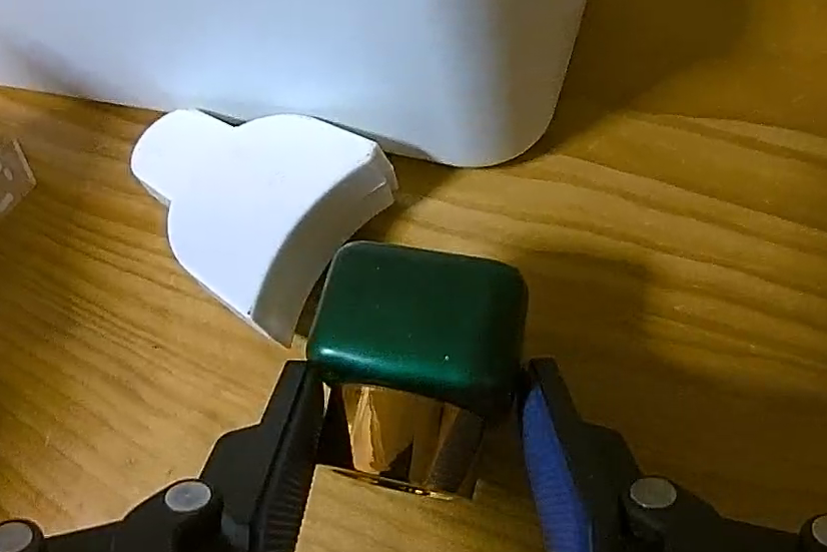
Of the two, the green-capped gold bottle and the white bin, which is closest to the camera? Tell me briefly.
=> The green-capped gold bottle is in front.
distance from camera to the white heart-shaped box? Tell me briefly.
=> The camera is 6 inches from the white heart-shaped box.
